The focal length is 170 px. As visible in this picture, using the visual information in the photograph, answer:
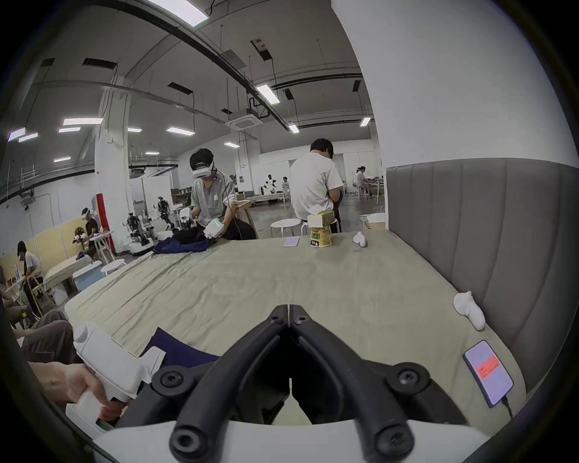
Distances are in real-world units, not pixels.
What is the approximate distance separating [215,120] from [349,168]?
22.078ft

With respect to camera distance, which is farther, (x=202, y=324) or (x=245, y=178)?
(x=245, y=178)

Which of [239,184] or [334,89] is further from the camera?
[239,184]

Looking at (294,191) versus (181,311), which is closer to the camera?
(181,311)

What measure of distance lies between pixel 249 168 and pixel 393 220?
29.485 feet

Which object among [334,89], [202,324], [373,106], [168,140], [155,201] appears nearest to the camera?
[202,324]

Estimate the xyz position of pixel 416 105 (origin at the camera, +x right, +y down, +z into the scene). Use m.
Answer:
(0.625, -0.622, 0.535)

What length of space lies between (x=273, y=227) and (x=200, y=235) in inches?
26.25

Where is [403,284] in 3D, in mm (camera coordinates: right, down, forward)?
(358, 165, 444)

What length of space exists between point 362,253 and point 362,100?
9795mm

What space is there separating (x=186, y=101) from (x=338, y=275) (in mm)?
8350

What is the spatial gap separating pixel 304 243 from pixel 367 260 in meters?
0.394

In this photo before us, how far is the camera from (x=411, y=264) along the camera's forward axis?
538 millimetres

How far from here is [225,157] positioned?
8722 millimetres

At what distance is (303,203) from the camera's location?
1.394 meters

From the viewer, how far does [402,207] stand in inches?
28.68

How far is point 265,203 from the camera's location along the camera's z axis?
8611 mm

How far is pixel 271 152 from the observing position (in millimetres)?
8350

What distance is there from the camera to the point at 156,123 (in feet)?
17.347

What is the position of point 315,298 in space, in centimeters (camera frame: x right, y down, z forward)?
(7.7, 19.4, 47.5)

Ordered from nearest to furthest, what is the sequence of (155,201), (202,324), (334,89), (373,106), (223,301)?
1. (202,324)
2. (223,301)
3. (373,106)
4. (155,201)
5. (334,89)

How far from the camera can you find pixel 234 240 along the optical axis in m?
1.224

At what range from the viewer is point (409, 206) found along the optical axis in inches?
25.41
